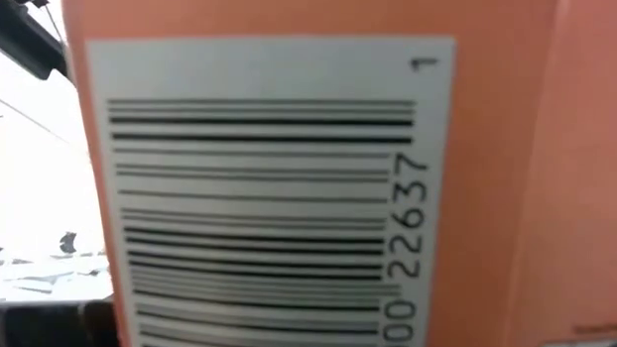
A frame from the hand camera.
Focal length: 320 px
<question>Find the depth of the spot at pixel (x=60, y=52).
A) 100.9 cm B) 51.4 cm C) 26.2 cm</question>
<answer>B</answer>
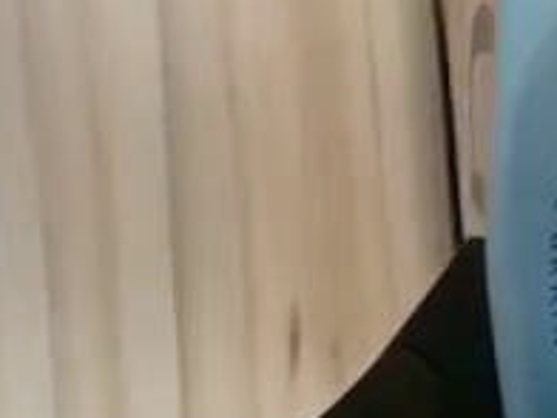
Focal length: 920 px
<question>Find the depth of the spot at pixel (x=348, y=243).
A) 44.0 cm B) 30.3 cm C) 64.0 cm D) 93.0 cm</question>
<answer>A</answer>
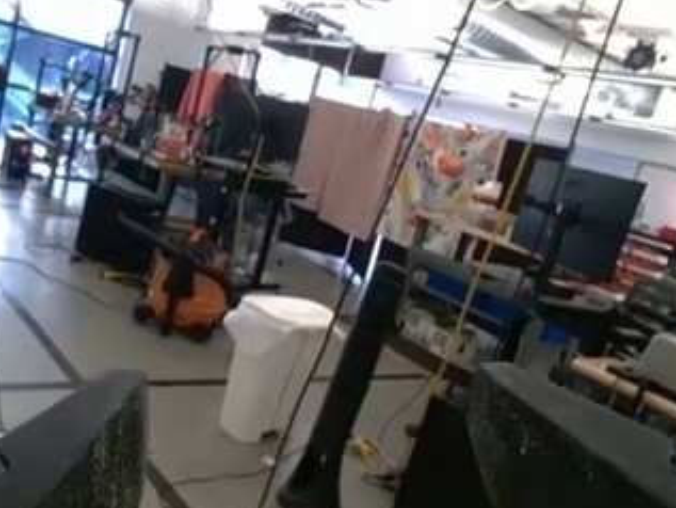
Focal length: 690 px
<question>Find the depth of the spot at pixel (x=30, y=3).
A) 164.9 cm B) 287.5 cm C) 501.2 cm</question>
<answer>C</answer>
